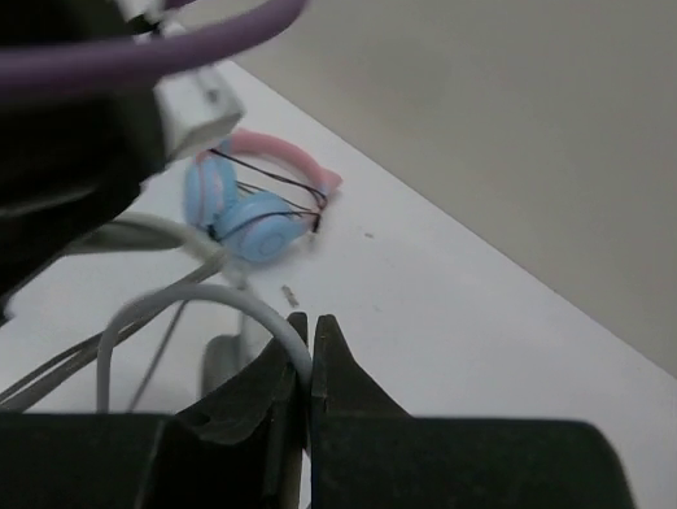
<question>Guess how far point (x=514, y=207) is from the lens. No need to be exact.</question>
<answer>around 74cm</answer>
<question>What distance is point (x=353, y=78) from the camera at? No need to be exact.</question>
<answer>around 74cm</answer>
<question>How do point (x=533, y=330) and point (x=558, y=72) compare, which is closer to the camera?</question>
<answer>point (x=558, y=72)</answer>
